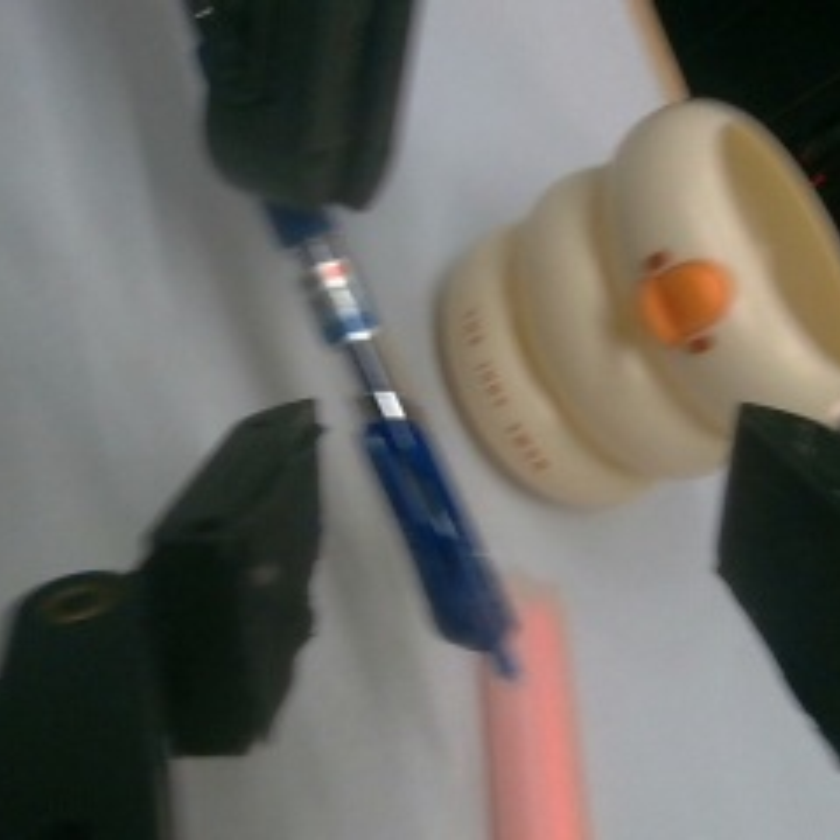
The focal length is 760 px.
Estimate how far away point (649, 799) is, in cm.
23.7
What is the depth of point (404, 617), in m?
0.20
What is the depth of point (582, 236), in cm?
20.6
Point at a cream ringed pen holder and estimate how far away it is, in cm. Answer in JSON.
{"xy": [656, 306], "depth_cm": 18.2}
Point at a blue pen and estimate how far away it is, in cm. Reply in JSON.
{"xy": [460, 586], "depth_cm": 14.3}
